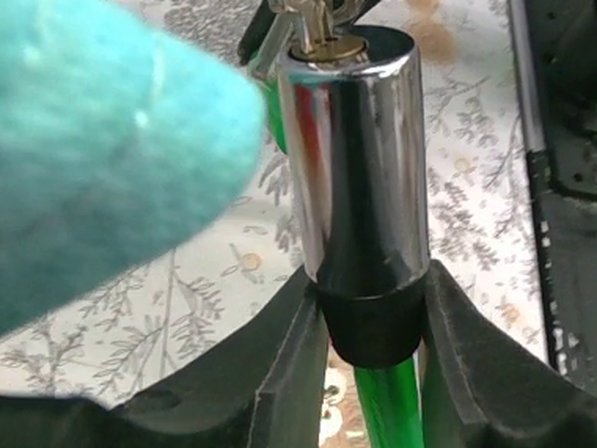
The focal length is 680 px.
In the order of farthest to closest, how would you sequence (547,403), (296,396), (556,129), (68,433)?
1. (556,129)
2. (296,396)
3. (547,403)
4. (68,433)

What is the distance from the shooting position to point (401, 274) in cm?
11.1

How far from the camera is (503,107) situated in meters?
0.438

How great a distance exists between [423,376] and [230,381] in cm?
5.2

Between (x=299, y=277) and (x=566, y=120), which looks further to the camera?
(x=566, y=120)

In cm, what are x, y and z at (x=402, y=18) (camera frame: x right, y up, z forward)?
(7.2, 14.2, 45.3)

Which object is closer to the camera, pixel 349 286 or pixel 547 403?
pixel 547 403

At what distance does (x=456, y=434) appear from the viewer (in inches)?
2.83

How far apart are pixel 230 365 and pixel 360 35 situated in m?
0.052

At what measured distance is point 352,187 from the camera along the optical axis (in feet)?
0.337

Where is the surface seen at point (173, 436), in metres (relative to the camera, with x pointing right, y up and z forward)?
(-0.008, -0.013, 0.044)

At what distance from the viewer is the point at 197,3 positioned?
1.369ft

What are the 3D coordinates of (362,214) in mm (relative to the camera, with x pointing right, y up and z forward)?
(10, 2, 105)

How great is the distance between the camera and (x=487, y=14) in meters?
0.475

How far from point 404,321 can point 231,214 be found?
0.251 m

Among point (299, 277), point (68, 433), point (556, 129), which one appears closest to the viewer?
point (68, 433)

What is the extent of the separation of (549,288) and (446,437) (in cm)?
32.9

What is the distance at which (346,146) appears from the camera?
0.326 feet

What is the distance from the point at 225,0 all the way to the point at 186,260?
0.176m

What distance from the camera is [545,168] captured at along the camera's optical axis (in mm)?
421

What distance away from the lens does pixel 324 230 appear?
0.358 feet

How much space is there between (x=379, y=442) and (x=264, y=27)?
10.4cm

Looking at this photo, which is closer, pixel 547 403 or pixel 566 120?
pixel 547 403
